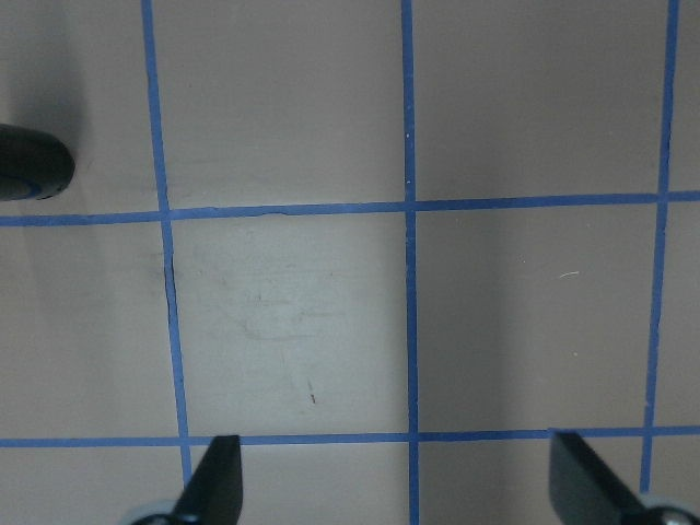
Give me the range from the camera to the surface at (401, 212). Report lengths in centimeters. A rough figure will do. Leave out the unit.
49

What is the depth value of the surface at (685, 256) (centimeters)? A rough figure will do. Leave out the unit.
49

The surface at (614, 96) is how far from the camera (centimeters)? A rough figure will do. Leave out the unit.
47

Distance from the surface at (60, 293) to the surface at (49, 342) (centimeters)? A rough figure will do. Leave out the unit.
5

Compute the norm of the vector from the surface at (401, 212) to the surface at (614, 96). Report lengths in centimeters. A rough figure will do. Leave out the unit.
22

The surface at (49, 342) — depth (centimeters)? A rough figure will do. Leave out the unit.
52

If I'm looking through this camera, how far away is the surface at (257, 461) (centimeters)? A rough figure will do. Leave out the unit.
53

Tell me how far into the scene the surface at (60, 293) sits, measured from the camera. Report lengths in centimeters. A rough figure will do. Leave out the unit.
51

